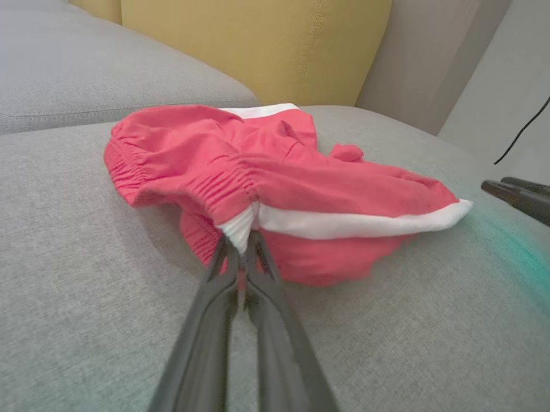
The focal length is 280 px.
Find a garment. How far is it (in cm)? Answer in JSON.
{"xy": [181, 150], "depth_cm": 17.9}
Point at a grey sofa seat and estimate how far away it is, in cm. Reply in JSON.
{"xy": [38, 278], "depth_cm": 14.5}
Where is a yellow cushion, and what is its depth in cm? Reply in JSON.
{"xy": [293, 46], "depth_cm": 63.6}
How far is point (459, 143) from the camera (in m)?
0.881
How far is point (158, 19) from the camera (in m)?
1.022
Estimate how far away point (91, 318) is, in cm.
13.4
